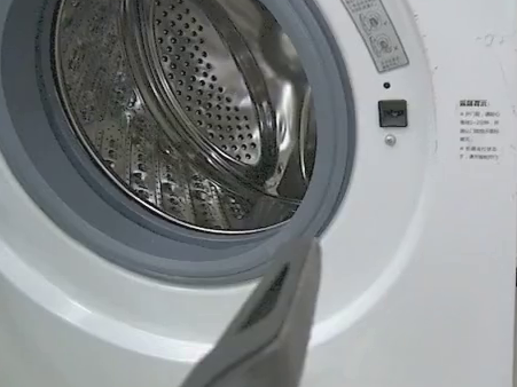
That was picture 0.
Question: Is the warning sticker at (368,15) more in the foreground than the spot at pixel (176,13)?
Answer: Yep

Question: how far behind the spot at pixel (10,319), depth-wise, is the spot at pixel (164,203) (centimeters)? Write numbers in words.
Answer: Seventeen centimetres

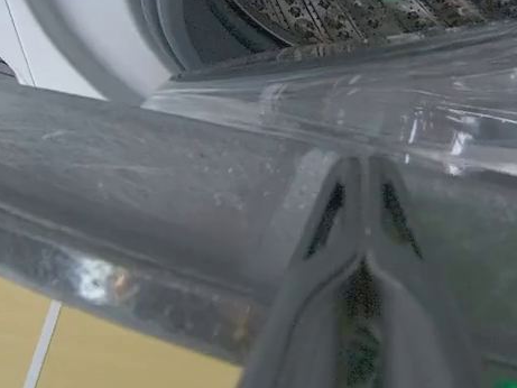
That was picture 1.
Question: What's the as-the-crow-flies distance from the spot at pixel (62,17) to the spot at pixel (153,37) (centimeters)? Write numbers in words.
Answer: Six centimetres

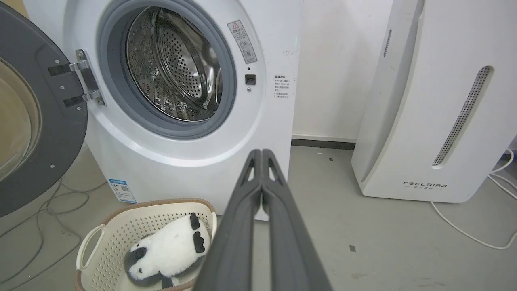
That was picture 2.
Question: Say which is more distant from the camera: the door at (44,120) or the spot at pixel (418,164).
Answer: The spot at pixel (418,164)

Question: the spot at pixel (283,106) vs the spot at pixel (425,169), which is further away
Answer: The spot at pixel (425,169)

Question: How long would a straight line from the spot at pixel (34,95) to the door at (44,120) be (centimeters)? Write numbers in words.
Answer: Six centimetres

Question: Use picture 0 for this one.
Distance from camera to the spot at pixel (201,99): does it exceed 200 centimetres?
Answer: Nope

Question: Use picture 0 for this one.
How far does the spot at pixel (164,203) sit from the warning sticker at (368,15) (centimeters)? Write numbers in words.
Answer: Forty-nine centimetres

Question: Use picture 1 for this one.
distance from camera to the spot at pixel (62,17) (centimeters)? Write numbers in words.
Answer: Thirty-seven centimetres

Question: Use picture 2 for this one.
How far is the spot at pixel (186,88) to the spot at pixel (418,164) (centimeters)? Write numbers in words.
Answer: Ninety centimetres

